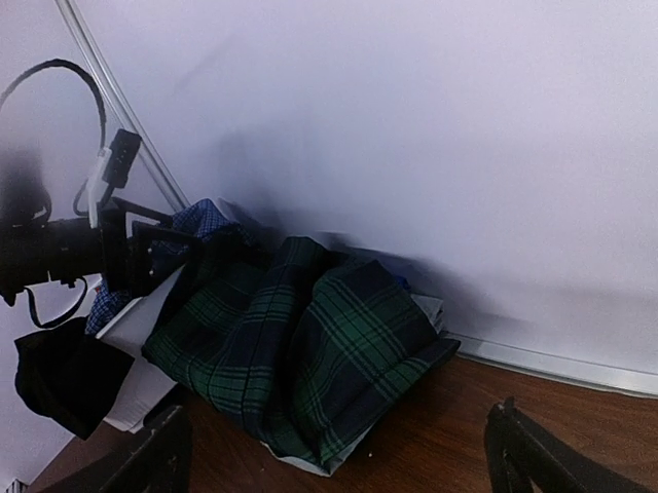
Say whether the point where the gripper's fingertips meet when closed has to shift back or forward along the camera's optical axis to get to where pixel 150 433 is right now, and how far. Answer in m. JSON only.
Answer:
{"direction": "back", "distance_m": 0.021}

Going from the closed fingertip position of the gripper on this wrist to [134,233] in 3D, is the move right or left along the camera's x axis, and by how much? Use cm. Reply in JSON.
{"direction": "left", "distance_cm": 17.0}

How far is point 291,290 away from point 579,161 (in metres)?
0.249

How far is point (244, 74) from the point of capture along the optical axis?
1.071ft

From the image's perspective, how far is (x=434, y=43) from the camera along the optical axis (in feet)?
0.628

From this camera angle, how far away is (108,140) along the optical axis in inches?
22.57

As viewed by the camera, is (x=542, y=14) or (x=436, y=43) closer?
(x=542, y=14)

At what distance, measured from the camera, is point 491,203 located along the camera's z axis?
244mm

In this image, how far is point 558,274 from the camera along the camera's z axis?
0.236 m

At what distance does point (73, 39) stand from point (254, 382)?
0.726 metres

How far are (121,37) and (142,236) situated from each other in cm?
43.4

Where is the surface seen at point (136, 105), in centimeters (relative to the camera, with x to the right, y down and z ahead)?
(-38.6, -27.2, 56.7)

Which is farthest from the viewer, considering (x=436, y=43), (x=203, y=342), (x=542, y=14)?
(x=203, y=342)

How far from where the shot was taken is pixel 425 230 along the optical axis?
310mm

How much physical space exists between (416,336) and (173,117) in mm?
488

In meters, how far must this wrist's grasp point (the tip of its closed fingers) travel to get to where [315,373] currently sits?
0.179

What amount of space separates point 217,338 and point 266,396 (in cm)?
14.8

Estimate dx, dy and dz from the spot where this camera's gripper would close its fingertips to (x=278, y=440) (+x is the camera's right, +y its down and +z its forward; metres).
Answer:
(-0.041, 0.083, 0.125)

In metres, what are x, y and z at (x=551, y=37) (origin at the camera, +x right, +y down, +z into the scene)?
(0.119, -0.114, 0.142)

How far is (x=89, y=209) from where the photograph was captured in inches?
10.41

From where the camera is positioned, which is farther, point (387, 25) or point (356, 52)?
point (356, 52)

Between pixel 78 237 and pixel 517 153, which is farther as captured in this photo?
pixel 78 237

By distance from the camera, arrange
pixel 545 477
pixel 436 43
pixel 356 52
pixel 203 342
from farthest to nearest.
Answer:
pixel 203 342, pixel 356 52, pixel 436 43, pixel 545 477

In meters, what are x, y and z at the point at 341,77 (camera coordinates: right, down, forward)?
(0.006, -0.133, 0.257)

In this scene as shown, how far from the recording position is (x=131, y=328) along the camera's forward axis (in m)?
0.393

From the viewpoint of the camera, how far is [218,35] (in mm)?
308

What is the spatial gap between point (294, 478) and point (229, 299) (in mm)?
225
